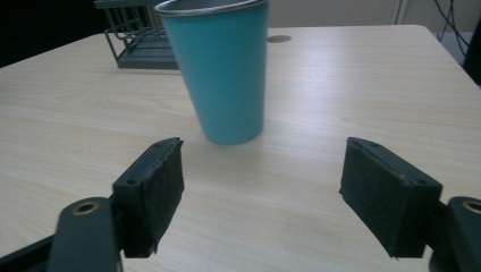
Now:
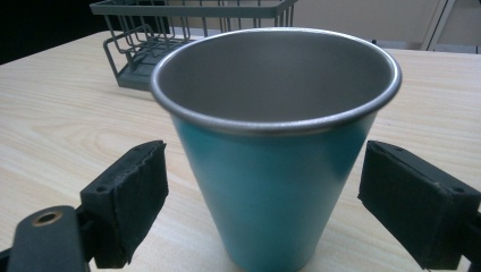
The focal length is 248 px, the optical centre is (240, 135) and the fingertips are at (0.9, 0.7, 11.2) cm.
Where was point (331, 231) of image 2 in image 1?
[273, 123]
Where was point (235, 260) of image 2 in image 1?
[210, 137]
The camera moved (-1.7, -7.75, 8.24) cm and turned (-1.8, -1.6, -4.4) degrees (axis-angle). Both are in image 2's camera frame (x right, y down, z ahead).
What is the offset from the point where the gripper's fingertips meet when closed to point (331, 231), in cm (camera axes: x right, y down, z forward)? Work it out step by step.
Same point in image 1: (273, 123)
Lens distortion: small
Corrected for the turn = (273, 123) rotated by (1.8, 1.6, 4.4) degrees = (281, 118)
Disparity in y = 118 - 231 = -113 px
Pixels from centre = 118 - 135 = -17 px
Depth = (focal length * move down - pixels from centre * move ahead) / disparity = (248 * (-7.75) - (-17) * 8.24) / (-113) = (-1922 - (-140.08)) / (-113) = -1781.92 / (-113) = 15.8 cm
Right of the camera = (x - centre x) * depth / focal length = (331 - 240) * 15.8 / 248 = 5.8 cm
Down from the camera = (y - centre y) * depth / focal length = (231 - 135) * 15.8 / 248 = 6.1 cm
Offset = (right, down, depth) - fingertips = (5.8, 6.1, 15.8) - (0.9, 0.7, 11.2) = (4.9, 5.4, 4.6) cm
Between the fingers? no
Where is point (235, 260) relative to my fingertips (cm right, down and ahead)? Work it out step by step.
Same point in image 1: (210, 137)
Lens distortion: small
Corrected for the turn = (210, 137) rotated by (1.8, 1.6, 4.4) degrees = (217, 127)
Disparity in y = 127 - 260 = -133 px
Pixels from centre = 127 - 135 = -8 px
Depth = (focal length * move down - pixels from centre * move ahead) / disparity = (248 * (-7.75) - (-8) * 8.24) / (-133) = (-1922 - (-65.92)) / (-133) = -1856.08 / (-133) = 14.0 cm
Right of the camera = (x - centre x) * depth / focal length = (235 - 240) * 14.0 / 248 = -0.3 cm
Down from the camera = (y - centre y) * depth / focal length = (260 - 135) * 14.0 / 248 = 7.1 cm
Offset = (right, down, depth) - fingertips = (-0.3, 7.1, 14.0) - (0.9, 0.7, 11.2) = (-1.2, 6.4, 2.8) cm
Between the fingers? no
